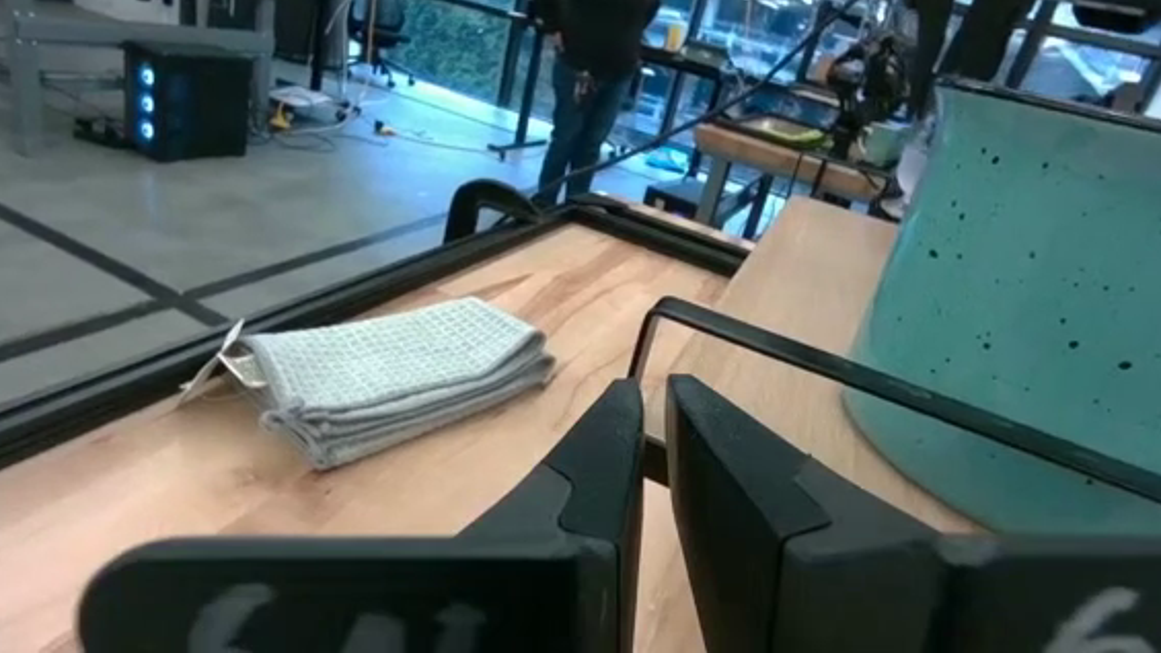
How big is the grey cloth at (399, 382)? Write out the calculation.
True size ≈ 17.8 cm
Opposite edges: (263, 407), (548, 356)
Apparent size = √((548 - 263)² + (407 - 356)²) = 290 px
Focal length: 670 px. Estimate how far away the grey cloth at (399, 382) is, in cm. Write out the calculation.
Depth = focal length × true size / apparent size = 670 × 17.8 / 290 = 41.1 cm
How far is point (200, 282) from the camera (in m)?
2.187
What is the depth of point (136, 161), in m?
3.010
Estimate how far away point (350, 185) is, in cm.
338.1
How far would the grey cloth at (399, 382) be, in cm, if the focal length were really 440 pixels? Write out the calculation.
Depth = focal length × true size / apparent size = 440 × 17.8 / 290 = 27.0 cm
